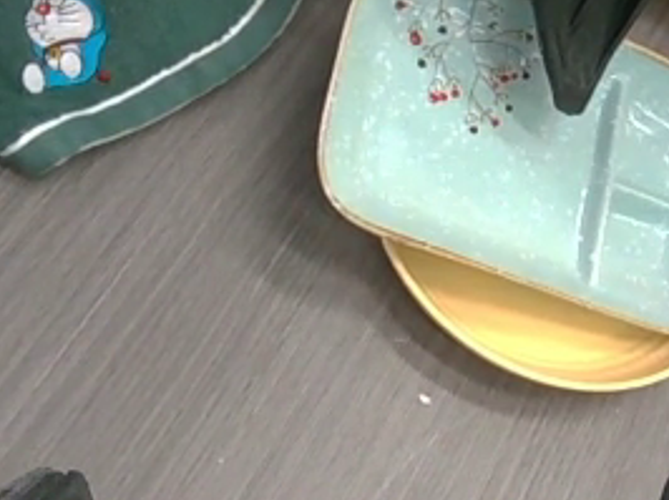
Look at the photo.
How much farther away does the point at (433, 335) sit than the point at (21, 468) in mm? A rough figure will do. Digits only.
65
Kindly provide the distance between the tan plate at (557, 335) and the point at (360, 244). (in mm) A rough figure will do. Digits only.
101
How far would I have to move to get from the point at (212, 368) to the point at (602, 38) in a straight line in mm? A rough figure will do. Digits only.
223
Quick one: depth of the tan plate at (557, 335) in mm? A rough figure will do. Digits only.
456
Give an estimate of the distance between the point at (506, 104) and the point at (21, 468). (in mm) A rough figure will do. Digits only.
275
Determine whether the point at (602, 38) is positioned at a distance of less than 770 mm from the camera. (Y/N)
Y
